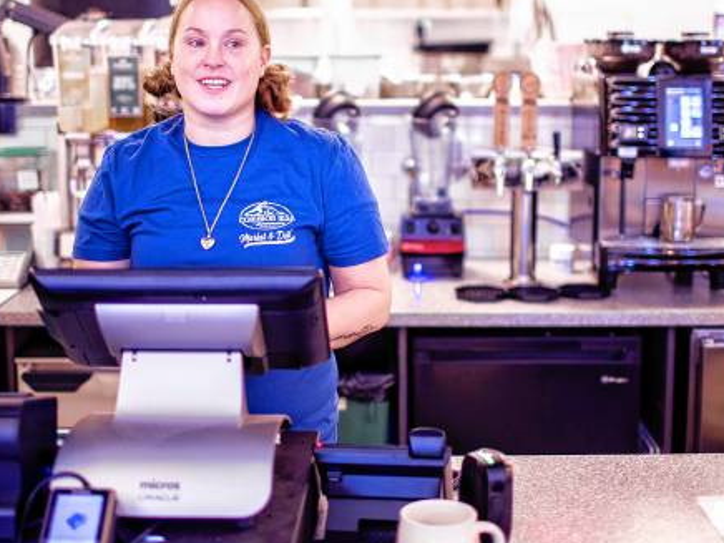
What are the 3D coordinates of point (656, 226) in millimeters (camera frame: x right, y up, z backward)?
(1072, 164, -4156)

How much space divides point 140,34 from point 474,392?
5.44ft

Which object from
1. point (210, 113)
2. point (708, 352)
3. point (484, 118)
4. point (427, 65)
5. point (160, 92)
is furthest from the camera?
point (427, 65)

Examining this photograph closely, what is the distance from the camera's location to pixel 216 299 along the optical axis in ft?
5.11

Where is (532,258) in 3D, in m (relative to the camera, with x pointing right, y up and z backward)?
(0.59, 0.05, -3.98)

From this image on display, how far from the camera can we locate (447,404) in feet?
12.3

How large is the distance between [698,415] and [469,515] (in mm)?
2317

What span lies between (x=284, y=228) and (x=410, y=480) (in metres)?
0.68

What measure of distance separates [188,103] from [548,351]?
186 cm

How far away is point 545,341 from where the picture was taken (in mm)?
3718

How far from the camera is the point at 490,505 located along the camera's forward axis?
5.60ft

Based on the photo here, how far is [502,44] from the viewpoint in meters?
7.21

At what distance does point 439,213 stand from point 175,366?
260 cm

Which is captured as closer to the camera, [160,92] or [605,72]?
[160,92]

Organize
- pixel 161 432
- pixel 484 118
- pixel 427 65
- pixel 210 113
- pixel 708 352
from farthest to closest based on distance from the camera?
pixel 427 65
pixel 484 118
pixel 708 352
pixel 210 113
pixel 161 432

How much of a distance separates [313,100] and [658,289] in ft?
4.86

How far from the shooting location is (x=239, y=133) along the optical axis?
2.29 m

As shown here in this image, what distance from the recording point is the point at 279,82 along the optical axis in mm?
2435

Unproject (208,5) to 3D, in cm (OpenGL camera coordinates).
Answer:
(-30, 52, -222)

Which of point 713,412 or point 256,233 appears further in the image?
point 713,412

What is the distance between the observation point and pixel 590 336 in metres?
3.74

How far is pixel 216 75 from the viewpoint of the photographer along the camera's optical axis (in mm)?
2188

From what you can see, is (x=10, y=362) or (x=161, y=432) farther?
(x=10, y=362)
